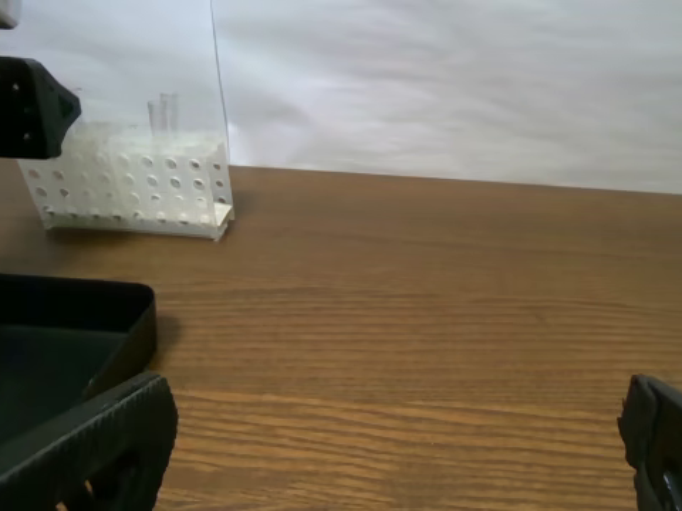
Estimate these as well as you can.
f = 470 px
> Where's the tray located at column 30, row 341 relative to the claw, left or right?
left
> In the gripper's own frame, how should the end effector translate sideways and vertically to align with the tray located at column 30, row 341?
26.7 centimeters to the left; 13.5 centimeters down
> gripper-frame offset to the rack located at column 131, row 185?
26.3 centimeters to the left; 7.4 centimeters down; 34.9 centimeters forward
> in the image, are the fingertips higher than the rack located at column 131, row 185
no
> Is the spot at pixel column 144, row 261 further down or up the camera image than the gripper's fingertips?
up
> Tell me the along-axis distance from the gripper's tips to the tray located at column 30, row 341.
18.6 centimeters
